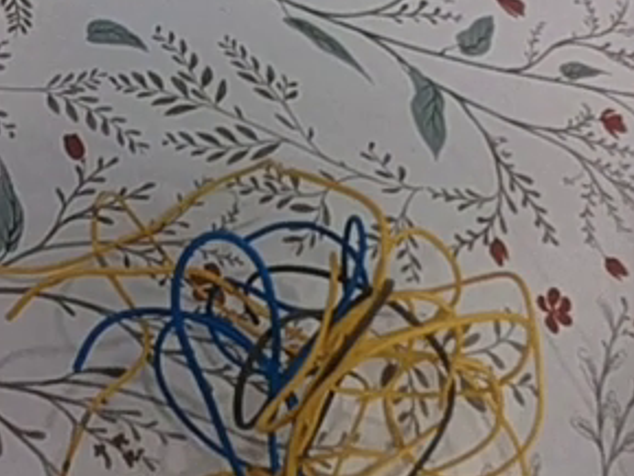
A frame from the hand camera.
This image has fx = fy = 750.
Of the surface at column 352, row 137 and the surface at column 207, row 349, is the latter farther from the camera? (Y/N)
N
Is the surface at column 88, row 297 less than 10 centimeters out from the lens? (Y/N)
N
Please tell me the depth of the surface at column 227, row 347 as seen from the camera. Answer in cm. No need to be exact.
23
